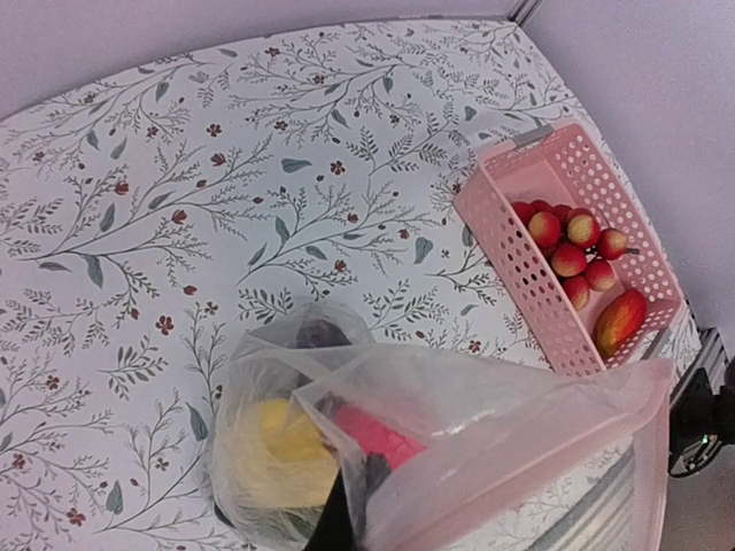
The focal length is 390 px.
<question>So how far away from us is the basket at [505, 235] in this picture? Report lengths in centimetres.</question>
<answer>37.4 centimetres</answer>
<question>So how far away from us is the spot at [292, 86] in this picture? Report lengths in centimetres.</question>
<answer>43.0 centimetres</answer>
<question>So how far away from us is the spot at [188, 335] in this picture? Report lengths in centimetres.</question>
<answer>32.0 centimetres</answer>
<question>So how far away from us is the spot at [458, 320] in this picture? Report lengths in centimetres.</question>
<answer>39.3 centimetres</answer>
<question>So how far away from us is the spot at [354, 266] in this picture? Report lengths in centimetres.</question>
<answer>38.1 centimetres</answer>
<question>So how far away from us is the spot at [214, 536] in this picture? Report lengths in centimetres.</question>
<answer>27.0 centimetres</answer>
